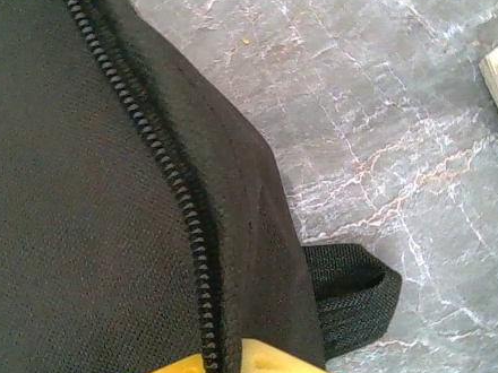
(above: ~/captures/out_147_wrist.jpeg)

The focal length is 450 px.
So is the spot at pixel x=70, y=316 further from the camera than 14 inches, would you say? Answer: no
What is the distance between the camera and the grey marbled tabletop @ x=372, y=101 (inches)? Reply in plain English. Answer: The grey marbled tabletop @ x=372, y=101 has a depth from the camera of 7.6 inches.
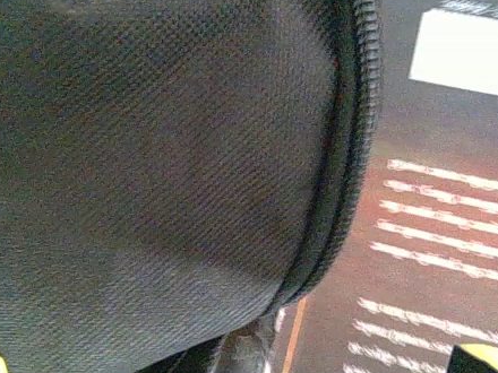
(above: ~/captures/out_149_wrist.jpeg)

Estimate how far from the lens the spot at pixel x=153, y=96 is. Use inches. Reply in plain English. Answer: The estimated depth of the spot at pixel x=153, y=96 from the camera is 3.5 inches.
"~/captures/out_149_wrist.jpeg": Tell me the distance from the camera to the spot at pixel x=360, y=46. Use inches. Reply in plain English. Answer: The depth of the spot at pixel x=360, y=46 is 3.9 inches.
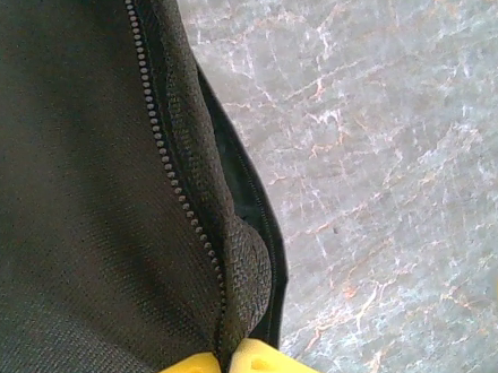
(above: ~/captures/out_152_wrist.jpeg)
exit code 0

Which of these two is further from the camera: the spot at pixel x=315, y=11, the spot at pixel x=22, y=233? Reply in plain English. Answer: Seen from the camera, of the spot at pixel x=315, y=11 and the spot at pixel x=22, y=233 the further one is the spot at pixel x=315, y=11.
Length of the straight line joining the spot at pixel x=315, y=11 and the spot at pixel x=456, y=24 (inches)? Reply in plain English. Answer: As the crow flies, the spot at pixel x=315, y=11 to the spot at pixel x=456, y=24 is 7.1 inches.
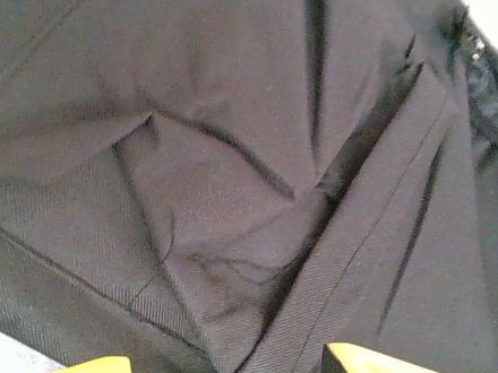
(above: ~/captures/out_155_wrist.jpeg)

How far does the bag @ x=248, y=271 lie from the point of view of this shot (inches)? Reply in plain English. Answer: From the lens, the bag @ x=248, y=271 is about 7.4 inches away.
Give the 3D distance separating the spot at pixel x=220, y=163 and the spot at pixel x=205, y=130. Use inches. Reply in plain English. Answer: The Euclidean distance from the spot at pixel x=220, y=163 to the spot at pixel x=205, y=130 measures 0.5 inches.
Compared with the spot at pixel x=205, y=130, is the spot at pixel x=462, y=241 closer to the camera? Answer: no
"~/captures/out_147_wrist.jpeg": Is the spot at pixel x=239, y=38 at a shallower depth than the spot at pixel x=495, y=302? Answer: no
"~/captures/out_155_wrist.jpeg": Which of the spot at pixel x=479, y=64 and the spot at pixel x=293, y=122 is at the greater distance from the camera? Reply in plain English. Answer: Measured from the camera, the farther of the spot at pixel x=479, y=64 and the spot at pixel x=293, y=122 is the spot at pixel x=479, y=64.
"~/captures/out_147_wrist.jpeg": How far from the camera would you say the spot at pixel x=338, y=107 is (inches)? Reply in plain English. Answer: In camera coordinates, the spot at pixel x=338, y=107 has a depth of 7.7 inches.
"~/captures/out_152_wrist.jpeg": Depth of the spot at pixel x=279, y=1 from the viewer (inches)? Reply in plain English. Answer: Relative to the camera, the spot at pixel x=279, y=1 sits at a depth of 14.7 inches.
